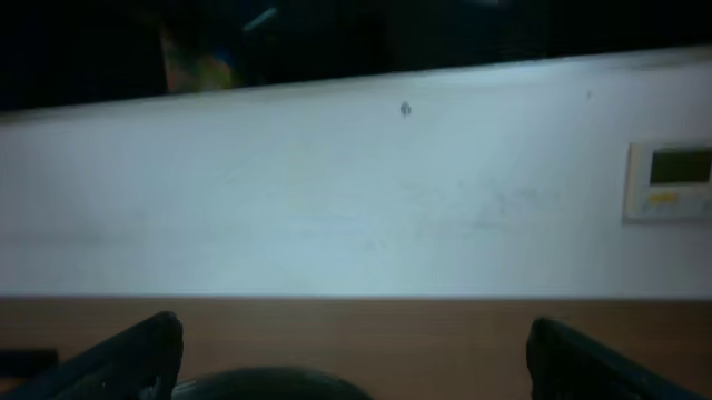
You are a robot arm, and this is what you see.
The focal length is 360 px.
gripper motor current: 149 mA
<question>360 millimeters: is the point at column 56, row 237 farther than that from the camera? Return a boolean.</question>
<answer>True</answer>
<question>distance between the wall @ column 356, row 189 and the point at column 506, row 16, in millimetres? No need to be exact. Answer in a sentence.</question>
<answer>That's roughly 357 millimeters.</answer>
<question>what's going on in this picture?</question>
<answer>it's a dim, blurry view of a pale wall with a dark area above, a brown surface below, and dark gripper fingers poking in at the bottom.</answer>
<question>I want to know how far the wall @ column 356, row 189 is from the camera. In millimetres, please. No need to be exact. Answer in a sentence.</question>
<answer>It's roughly 633 millimeters from the lens.</answer>
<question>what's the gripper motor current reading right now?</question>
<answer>the gripper motor current is 149 mA.</answer>
<question>Is the point at column 139, row 70 at less than 1000 millimeters from the camera? Return a boolean.</question>
<answer>True</answer>
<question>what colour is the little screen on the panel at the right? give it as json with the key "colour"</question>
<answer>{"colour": "dark green"}</answer>
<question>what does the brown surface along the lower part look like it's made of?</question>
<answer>wood, or something wood-like</answer>
